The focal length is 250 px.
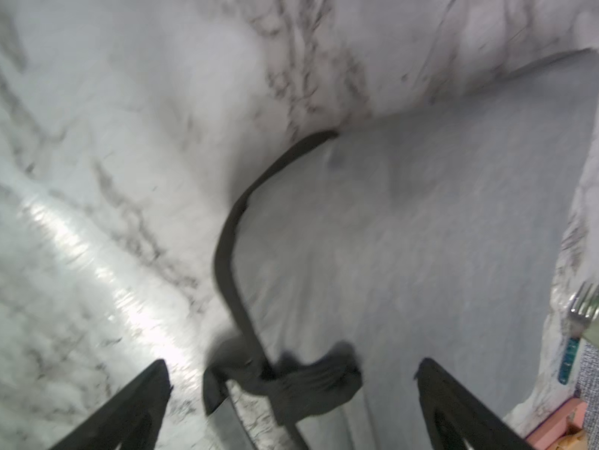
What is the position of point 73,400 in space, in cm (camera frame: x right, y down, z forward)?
(-14.4, 10.4, 15.0)

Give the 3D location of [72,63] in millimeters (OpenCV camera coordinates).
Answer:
(-99, -66, 105)

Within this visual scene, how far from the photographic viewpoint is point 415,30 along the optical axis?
161mm

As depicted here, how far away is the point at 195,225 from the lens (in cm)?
14.6

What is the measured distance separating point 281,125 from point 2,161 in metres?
0.132

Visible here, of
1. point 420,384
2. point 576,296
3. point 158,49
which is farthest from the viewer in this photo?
point 576,296

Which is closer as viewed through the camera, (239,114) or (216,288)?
(239,114)

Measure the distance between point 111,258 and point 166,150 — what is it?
0.211ft

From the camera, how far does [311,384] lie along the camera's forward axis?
0.149m

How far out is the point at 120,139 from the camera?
119mm

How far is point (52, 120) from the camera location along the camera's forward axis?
4.23 inches

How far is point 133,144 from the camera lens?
0.122 meters

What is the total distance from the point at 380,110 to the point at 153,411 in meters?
0.186

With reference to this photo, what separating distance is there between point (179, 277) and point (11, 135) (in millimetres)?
97

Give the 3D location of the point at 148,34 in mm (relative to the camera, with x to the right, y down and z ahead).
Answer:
(-69, -81, 112)

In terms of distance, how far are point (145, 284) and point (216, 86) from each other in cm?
11.3

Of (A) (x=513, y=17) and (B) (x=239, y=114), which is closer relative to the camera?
(B) (x=239, y=114)

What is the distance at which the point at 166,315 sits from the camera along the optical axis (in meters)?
0.156

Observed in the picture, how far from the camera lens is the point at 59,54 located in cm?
10.2

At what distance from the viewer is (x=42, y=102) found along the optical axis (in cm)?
10.4

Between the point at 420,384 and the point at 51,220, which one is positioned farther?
the point at 51,220

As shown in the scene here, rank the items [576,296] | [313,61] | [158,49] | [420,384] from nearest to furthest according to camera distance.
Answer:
[420,384] → [158,49] → [313,61] → [576,296]

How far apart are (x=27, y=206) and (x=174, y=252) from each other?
6.9 cm
